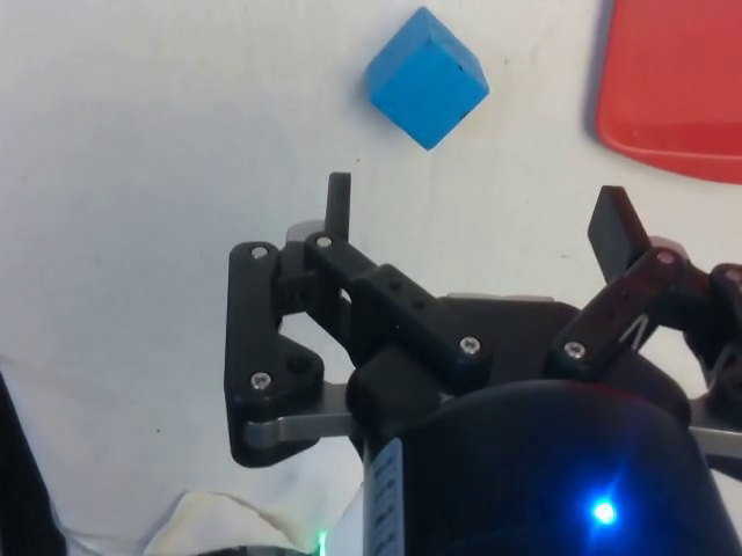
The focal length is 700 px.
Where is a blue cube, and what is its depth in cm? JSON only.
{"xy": [427, 78], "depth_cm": 39.8}
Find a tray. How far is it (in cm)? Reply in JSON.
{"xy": [678, 86], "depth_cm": 44.7}
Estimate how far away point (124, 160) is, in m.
0.48
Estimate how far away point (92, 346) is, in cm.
58.8
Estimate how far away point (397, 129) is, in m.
0.47
